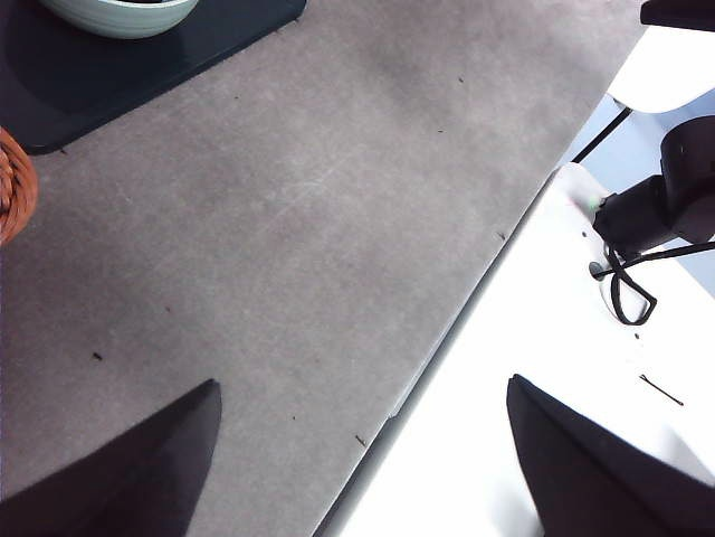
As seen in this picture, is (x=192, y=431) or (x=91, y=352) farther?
(x=91, y=352)

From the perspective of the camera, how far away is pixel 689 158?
399mm

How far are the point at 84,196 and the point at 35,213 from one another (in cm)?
2.6

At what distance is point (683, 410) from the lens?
1.538 feet

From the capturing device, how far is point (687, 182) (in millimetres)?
397

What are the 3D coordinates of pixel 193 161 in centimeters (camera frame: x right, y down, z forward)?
(-11.2, -7.0, 33.1)

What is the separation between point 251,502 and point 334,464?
2.06 inches

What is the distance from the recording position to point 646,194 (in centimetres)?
44.6

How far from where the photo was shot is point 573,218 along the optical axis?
0.49m

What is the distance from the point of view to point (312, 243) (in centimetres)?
35.0

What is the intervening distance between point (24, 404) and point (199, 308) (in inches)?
3.78

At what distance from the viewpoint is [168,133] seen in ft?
1.08

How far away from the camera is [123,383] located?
0.27 meters

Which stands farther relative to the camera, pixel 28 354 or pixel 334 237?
pixel 334 237

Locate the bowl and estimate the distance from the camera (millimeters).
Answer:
[117, 17], 294 millimeters

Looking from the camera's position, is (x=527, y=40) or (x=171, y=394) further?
(x=527, y=40)

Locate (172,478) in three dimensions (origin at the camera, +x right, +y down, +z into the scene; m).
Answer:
(-0.037, 0.040, 0.097)

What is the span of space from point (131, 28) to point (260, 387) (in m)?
0.23
